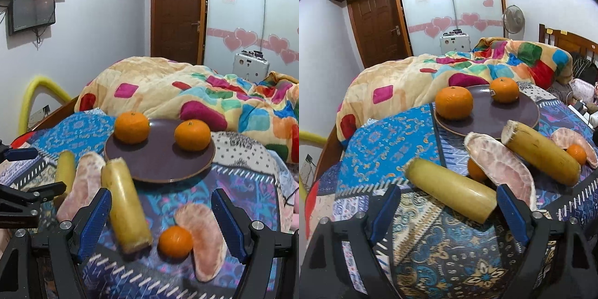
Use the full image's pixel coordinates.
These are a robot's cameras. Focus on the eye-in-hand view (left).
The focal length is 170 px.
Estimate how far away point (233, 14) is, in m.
1.340
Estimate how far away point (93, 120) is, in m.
0.410
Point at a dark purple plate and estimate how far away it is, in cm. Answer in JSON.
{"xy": [162, 165], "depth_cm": 27.5}
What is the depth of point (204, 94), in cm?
59.3
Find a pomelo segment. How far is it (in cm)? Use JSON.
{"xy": [206, 242], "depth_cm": 15.9}
